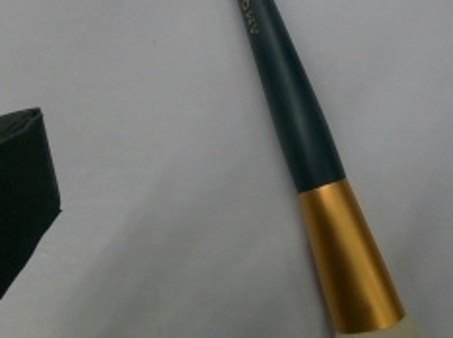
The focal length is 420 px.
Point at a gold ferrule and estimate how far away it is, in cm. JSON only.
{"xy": [356, 282], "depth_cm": 13.2}
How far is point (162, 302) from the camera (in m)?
0.145
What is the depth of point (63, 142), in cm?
15.0
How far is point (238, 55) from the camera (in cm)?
15.3
